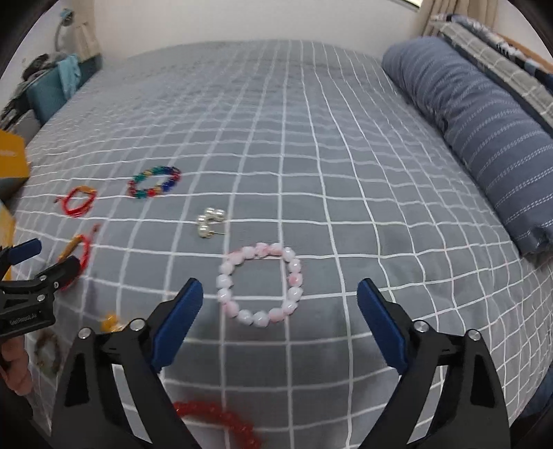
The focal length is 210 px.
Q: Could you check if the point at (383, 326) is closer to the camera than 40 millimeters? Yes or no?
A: no
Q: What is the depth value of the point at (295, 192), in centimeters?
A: 23.0 centimeters
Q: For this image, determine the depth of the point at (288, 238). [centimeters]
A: 19.3 centimeters
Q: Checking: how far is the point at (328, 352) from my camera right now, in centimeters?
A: 13.8 centimeters
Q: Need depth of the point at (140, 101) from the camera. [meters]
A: 0.396 meters
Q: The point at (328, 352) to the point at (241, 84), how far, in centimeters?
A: 56.3 centimeters
